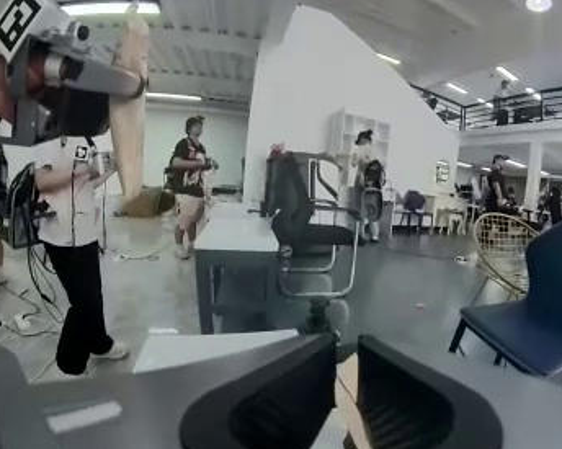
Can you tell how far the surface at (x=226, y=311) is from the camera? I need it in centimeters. The surface at (x=226, y=311) sits about 129.9 centimeters away.
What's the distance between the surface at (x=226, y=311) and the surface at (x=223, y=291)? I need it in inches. Just about 8.8 inches.
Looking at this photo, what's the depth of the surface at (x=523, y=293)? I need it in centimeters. 70.1 centimeters, roughly.
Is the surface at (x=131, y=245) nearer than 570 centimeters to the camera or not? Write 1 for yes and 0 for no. 1
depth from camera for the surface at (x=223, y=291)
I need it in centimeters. It's 150.8 centimeters away.
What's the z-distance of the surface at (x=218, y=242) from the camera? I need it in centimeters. Its depth is about 130.2 centimeters.
